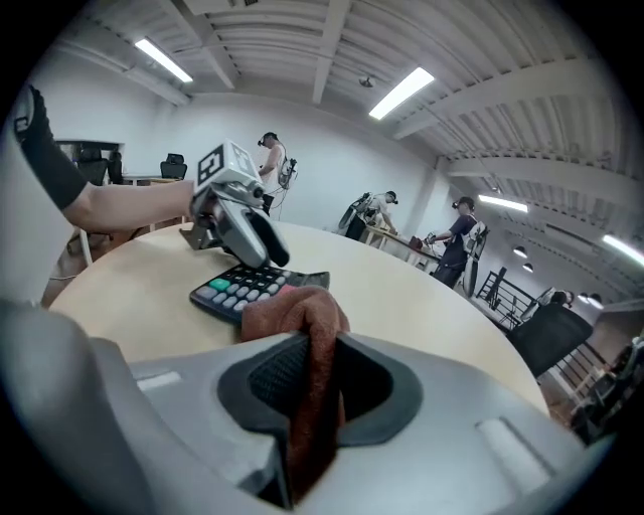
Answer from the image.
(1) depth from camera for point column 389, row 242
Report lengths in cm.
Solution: 348.0
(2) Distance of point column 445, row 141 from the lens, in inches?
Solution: 83.7
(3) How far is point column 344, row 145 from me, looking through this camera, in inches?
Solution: 102.9
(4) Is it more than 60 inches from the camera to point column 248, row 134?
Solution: Yes
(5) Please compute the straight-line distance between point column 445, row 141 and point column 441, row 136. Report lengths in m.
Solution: 0.168
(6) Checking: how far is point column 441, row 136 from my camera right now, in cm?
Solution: 205.9
